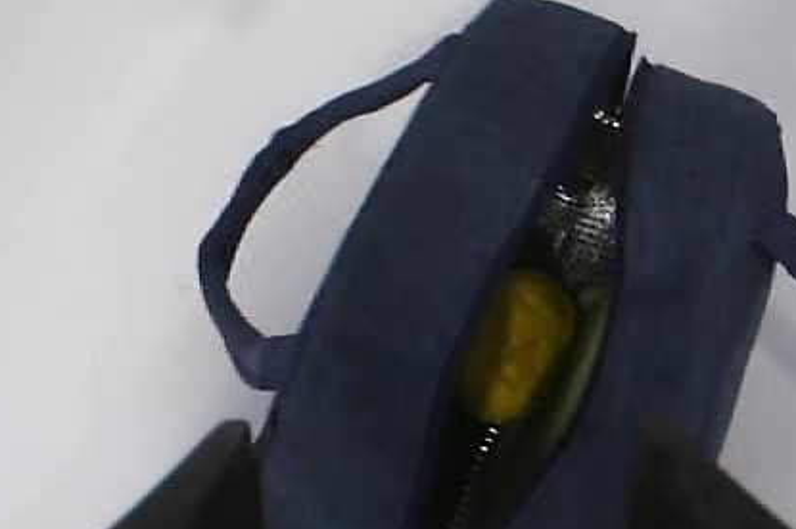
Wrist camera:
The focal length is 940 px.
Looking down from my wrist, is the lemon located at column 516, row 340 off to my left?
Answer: no
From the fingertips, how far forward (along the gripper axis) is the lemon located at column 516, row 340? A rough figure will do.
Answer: Estimated 23 centimeters.
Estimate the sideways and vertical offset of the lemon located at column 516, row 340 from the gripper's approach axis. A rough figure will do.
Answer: Move 4 centimeters to the right and 10 centimeters down.
